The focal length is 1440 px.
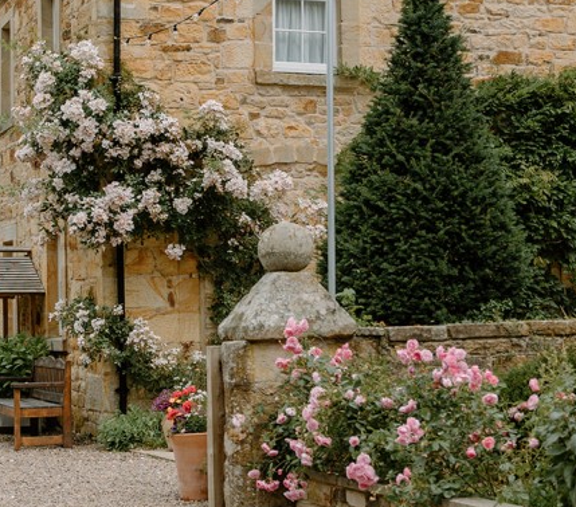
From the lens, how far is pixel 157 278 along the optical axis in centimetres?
1455

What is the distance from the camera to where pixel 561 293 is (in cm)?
1526

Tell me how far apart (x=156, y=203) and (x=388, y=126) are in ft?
7.78

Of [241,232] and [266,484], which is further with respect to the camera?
[241,232]

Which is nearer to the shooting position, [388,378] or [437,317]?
[388,378]

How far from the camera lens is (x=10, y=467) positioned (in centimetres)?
1246

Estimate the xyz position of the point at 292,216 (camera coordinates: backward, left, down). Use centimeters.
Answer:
(-1468, -4, -38)

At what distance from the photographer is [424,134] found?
1342cm

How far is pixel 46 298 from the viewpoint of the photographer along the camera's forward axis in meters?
16.4

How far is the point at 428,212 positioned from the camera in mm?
13202

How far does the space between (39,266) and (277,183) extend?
11.6 feet

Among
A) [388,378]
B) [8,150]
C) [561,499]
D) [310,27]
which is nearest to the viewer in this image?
[561,499]

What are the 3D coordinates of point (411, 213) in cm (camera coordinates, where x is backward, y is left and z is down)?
(-1319, -113, -36)

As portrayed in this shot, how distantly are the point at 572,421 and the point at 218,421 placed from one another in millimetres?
3126

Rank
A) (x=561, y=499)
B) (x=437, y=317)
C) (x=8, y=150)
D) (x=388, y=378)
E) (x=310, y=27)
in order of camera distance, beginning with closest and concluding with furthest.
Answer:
1. (x=561, y=499)
2. (x=388, y=378)
3. (x=437, y=317)
4. (x=310, y=27)
5. (x=8, y=150)

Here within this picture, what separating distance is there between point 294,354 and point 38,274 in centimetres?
901

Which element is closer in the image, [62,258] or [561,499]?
[561,499]

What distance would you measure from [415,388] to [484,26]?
9383 mm

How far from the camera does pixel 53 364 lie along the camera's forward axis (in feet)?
48.2

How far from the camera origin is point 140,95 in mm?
14405

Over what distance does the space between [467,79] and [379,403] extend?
282 inches

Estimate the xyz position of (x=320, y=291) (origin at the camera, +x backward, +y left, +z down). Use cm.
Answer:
(-826, -18, 22)

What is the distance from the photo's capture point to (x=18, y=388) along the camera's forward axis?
46.8ft
